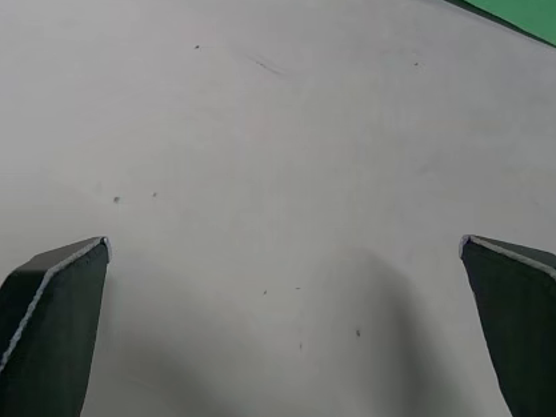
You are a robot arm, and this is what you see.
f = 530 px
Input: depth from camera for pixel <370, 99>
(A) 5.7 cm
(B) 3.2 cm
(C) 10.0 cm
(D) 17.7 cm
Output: D
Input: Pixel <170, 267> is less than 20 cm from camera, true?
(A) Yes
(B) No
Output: A
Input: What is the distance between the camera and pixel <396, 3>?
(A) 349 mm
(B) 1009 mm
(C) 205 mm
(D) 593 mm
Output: C
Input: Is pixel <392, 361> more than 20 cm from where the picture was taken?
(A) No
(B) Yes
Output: A
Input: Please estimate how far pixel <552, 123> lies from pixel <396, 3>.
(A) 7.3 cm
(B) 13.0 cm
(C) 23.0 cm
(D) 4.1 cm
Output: A
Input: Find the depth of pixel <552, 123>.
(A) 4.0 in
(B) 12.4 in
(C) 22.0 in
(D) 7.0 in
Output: D
